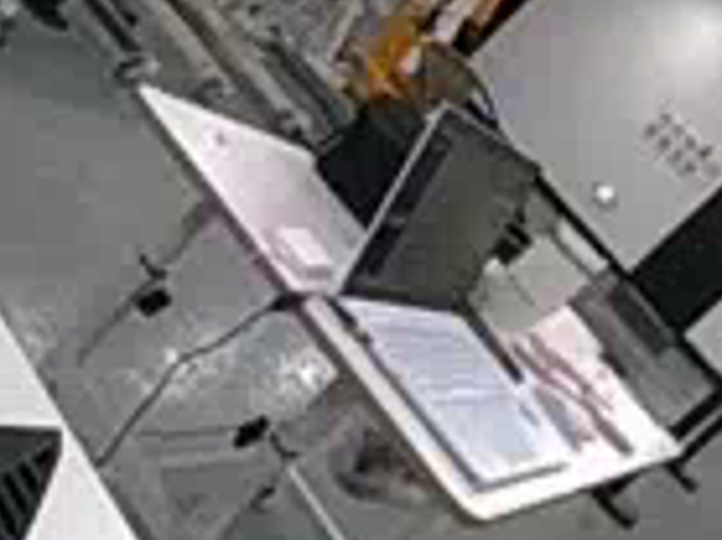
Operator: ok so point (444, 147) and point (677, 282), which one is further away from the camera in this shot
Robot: point (677, 282)
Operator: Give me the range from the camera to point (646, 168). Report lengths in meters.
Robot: 7.95
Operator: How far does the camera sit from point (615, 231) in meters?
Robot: 8.03
